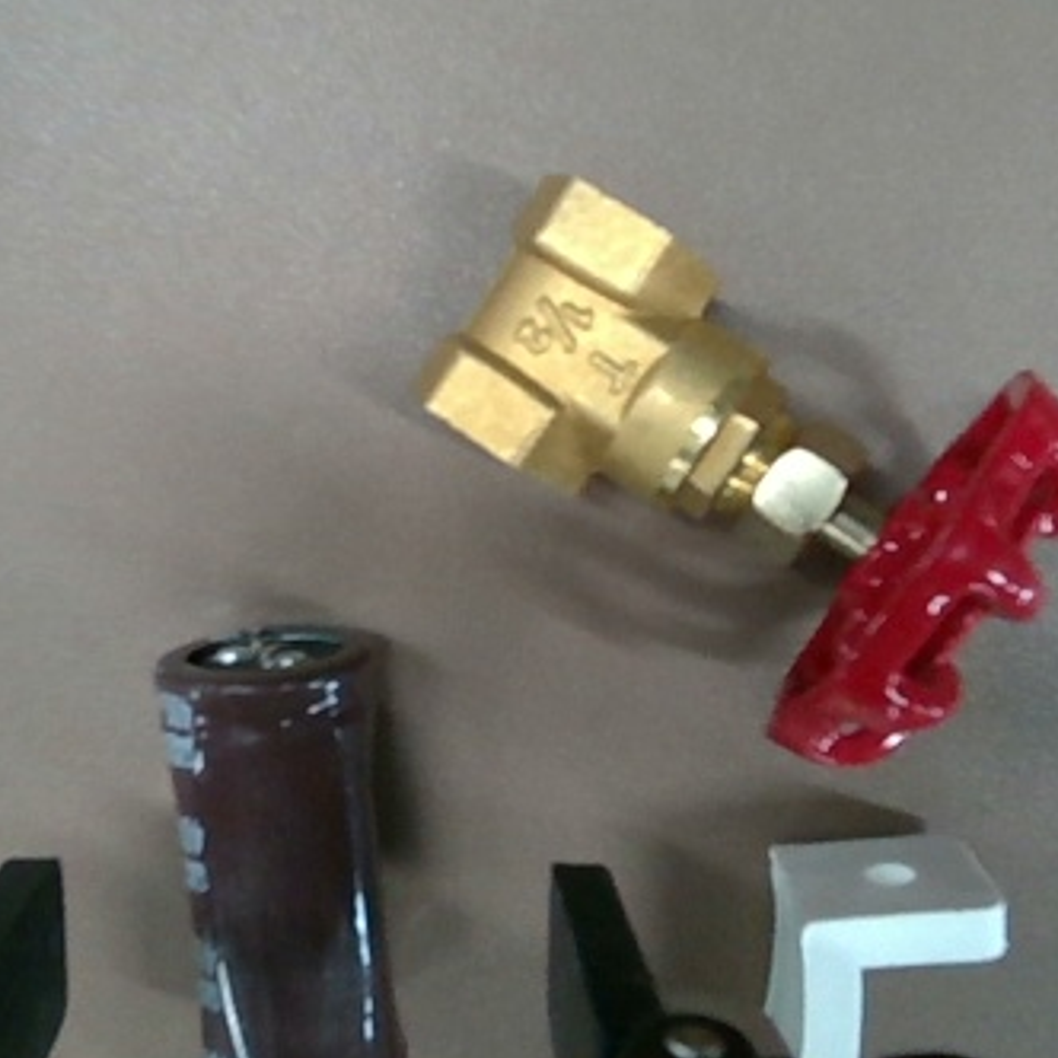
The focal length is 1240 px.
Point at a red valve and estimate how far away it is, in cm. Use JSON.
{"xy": [874, 680], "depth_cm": 12.9}
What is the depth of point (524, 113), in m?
0.169
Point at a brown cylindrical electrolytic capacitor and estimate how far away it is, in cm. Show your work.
Position in the image: (266, 705)
Edge pixels: (186, 882), (377, 872)
Apparent size = sqrt((377 - 186)**2 + (882 - 872)**2) = 191 px
Physical size ~ 2.5 cm
Depth = focal length * physical size / apparent size = 1240 * 2.5 / 191 = 16.2 cm
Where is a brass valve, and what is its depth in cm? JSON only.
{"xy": [584, 371], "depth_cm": 14.9}
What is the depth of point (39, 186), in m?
0.176
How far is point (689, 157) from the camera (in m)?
0.167
